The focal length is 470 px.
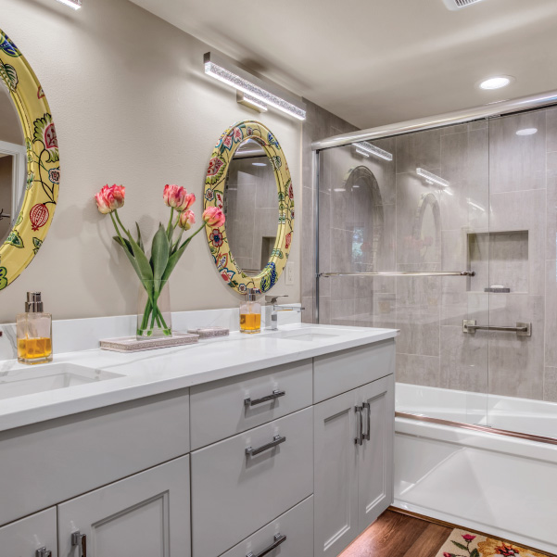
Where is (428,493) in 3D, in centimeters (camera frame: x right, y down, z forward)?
(71, 102, 222)

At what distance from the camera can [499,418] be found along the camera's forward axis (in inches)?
91.4

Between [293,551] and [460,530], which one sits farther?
[460,530]

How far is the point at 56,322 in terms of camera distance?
146cm

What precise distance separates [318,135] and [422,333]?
4.25ft

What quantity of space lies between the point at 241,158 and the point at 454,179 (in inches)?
45.1

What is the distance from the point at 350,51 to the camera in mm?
2125

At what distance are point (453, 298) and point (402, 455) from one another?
34.1 inches

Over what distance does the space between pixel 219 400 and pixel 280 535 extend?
0.52 meters

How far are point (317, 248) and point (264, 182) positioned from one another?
1.88ft

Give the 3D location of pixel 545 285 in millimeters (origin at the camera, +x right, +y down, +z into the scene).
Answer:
(1406, 39, 2479)

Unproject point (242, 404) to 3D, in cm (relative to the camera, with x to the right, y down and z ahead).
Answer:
(-10, 34, 125)

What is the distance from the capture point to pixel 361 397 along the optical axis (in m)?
1.81

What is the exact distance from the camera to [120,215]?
65.9 inches

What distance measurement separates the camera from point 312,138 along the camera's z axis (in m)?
2.71

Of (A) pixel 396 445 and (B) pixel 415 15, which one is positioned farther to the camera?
(A) pixel 396 445

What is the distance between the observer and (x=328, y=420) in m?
1.63

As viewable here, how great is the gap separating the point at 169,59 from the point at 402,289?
1.72 metres

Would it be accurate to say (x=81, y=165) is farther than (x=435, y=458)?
No

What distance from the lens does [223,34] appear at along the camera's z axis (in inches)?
77.2

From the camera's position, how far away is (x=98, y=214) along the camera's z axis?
63.2 inches

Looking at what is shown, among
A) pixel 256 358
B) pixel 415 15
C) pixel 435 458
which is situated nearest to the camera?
pixel 256 358

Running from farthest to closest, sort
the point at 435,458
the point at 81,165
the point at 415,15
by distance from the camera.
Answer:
the point at 435,458, the point at 415,15, the point at 81,165
